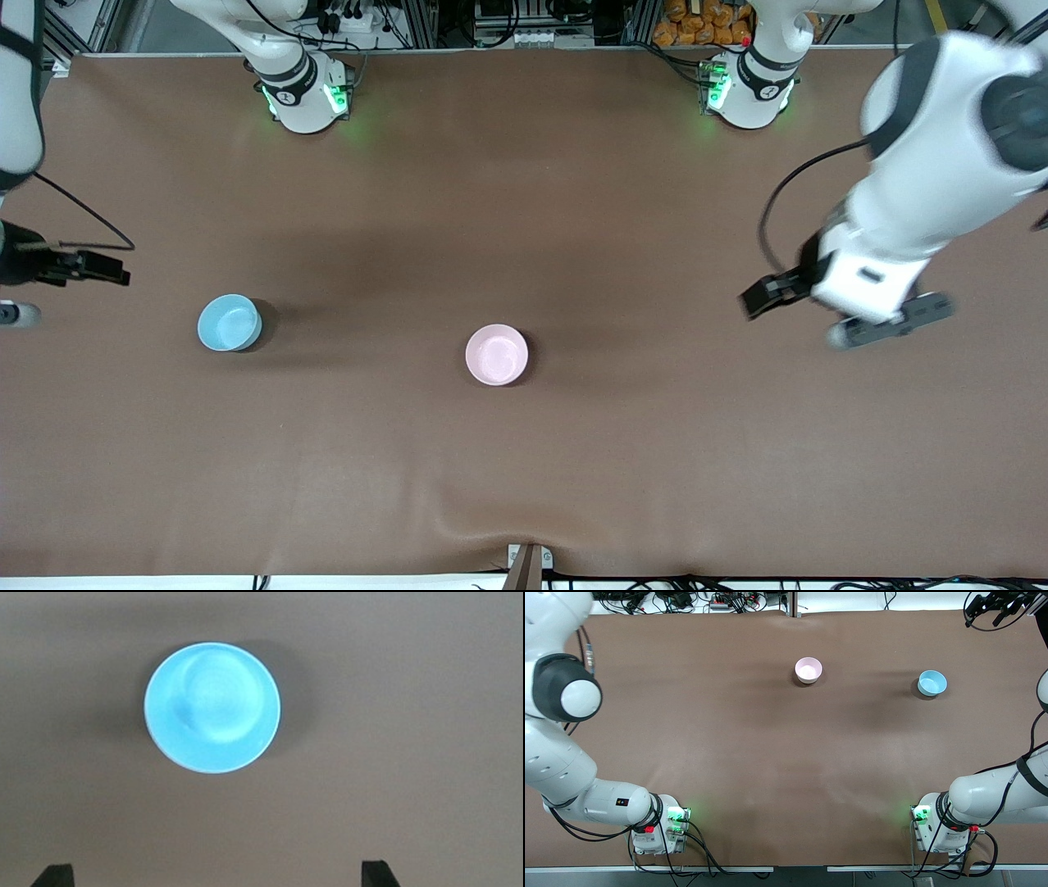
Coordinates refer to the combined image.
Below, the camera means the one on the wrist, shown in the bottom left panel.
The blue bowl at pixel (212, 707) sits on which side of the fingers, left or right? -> left
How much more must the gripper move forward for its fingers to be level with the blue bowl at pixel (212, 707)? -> 31.5 cm
